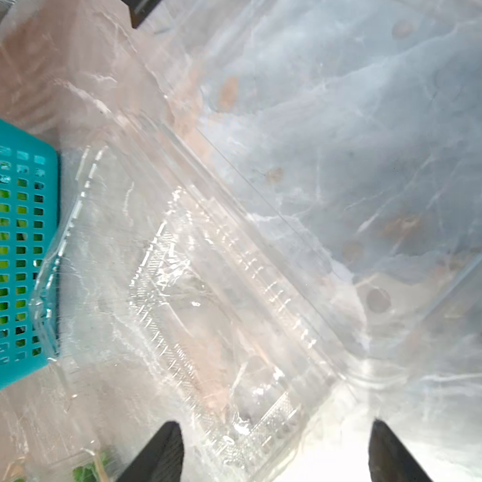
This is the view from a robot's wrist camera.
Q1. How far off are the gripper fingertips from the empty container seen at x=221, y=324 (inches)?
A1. 4.0 inches

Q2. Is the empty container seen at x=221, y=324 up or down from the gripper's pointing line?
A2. down

